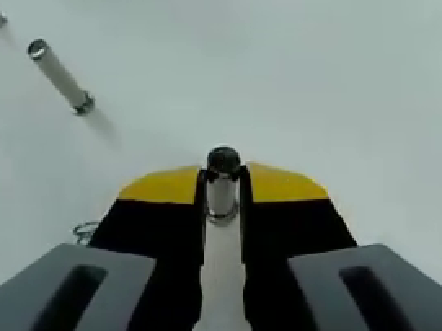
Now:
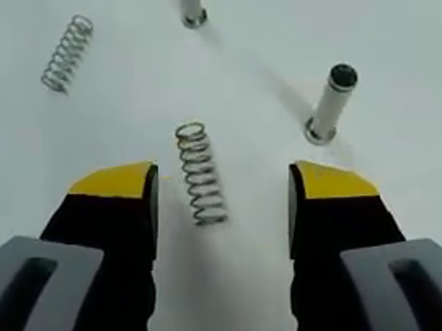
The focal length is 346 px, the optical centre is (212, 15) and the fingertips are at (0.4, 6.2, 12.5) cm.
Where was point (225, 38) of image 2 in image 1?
[115, 121]
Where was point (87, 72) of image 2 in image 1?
out of view
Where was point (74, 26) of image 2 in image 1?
out of view
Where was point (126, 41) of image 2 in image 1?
[25, 137]
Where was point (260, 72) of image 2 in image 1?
[155, 146]
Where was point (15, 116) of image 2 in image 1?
out of view
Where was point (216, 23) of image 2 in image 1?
[103, 107]
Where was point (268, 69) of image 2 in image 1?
[163, 139]
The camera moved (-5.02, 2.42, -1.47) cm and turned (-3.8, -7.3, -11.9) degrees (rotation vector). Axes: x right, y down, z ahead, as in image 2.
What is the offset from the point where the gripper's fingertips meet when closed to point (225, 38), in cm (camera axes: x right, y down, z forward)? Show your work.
Match in image 1: (115, 121)
Lens distortion: too large to triangulate
Depth ≈ 21.0 cm
Right of the camera = (x - centre x) · depth / focal length = (225 - 212) · 21.0 / 346 = 0.8 cm
Down from the camera = (y - centre y) · depth / focal length = (38 - 15) · 21.0 / 346 = 1.4 cm
Offset = (right, down, depth) - fingertips = (0.8, 1.4, 21.0) - (0.4, 6.2, 12.5) = (0.4, -4.8, 8.5) cm
Between the fingers? no
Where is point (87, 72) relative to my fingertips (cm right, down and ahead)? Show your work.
Match in image 1: out of view, so can't triangulate
Depth ≈ 20.2 cm
Right of the camera ≈ -7.7 cm
Down from the camera ≈ 3.5 cm
Offset = (right, down, depth) - fingertips = (-7.7, 3.5, 20.2) - (0.4, 6.2, 12.5) = (-8.1, -2.7, 7.7) cm
Between the fingers? no
